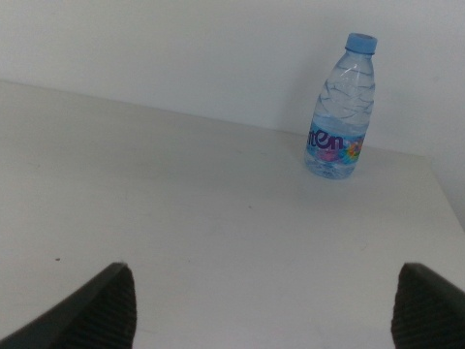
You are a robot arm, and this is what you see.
Along the camera's viewing axis, the bottle @ (340, 119) is 503mm out.
The overall length of the bottle @ (340, 119) works out to 168mm.
The real-world width of the bottle @ (340, 119) is close to 62mm.
